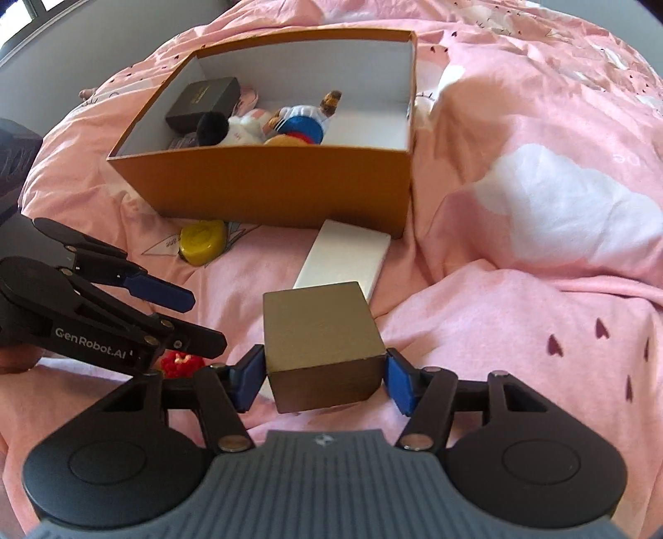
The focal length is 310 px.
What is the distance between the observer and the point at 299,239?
0.293 meters

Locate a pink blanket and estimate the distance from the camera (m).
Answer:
[539, 311], 0.148 m

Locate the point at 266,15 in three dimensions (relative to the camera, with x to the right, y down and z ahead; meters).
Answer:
(-0.139, -0.623, 0.523)

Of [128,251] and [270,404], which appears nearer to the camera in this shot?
[270,404]

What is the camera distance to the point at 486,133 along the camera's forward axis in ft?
0.799

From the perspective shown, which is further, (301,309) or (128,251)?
(128,251)

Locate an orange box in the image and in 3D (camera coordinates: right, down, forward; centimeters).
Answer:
[265,187], at (-5.0, -7.8, 25.1)

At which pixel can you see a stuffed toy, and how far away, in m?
[262, 128], 0.287 m

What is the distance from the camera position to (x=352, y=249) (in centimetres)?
24.8

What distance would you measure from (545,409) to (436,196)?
232mm

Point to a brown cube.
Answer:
(321, 332)

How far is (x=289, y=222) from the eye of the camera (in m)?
0.298

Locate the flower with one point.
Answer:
(182, 363)

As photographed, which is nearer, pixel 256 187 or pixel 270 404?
pixel 270 404

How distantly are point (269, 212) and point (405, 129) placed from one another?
0.643ft

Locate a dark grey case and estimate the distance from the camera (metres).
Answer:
(203, 102), 0.304 metres

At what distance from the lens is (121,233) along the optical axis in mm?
304

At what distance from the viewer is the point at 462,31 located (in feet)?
1.205

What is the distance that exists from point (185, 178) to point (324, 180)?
0.135 m

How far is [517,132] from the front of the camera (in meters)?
0.212

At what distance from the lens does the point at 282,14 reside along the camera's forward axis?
0.519 metres

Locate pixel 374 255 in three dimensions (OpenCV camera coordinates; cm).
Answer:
(3.9, -1.9, 24.2)

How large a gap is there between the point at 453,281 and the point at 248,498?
0.697 ft
